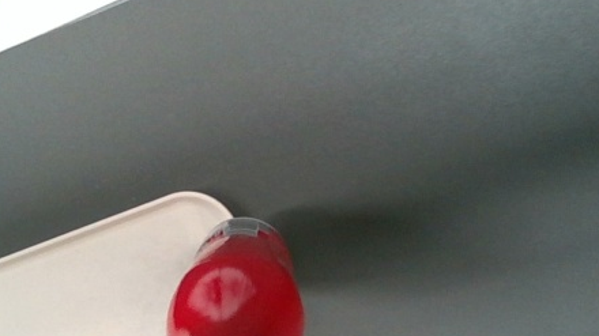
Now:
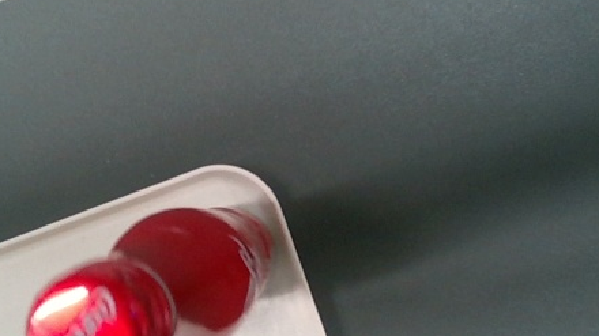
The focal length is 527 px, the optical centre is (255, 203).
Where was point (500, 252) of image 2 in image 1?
[425, 265]
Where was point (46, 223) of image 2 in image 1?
[46, 238]
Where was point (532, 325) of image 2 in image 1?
[452, 327]
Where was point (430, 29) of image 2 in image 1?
[368, 73]
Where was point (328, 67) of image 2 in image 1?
[280, 106]
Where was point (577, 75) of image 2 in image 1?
[494, 113]
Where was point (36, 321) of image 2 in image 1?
moved
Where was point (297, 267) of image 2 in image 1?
hidden
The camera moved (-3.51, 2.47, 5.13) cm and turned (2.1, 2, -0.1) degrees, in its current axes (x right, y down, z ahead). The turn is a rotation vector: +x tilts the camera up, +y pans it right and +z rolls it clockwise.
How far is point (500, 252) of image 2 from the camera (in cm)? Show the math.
Same point in image 1: (425, 265)
Lens distortion: small
Without the rotation = (425, 265) rotated by (-2.1, -2, 0.1) degrees = (406, 284)
Shift in x = 406 − 500 = -94 px
Pixels from centre = 406 − 255 = 151 px
Depth = (focal length × move right − pixels from centre × move ahead) / shift = (527 × (-3.51) − 151 × 5.13) / (-94) = (-1849.77 − 774.63) / (-94) = -2624.4 / (-94) = 27.9 cm
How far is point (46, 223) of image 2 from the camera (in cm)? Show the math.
Same point in image 1: (46, 238)
Lens distortion: small
Without the rotation = (46, 238) rotated by (-2.1, -2, 0.1) degrees = (24, 258)
Shift in y = 258 − 223 = 35 px
Pixels from centre = 258 − 203 = 55 px
Depth = (focal length × move down − pixels from centre × move ahead) / shift = (527 × 2.47 − 55 × 5.13) / 35 = (1301.69 − 282.15) / 35 = 1019.54 / 35 = 29.1 cm
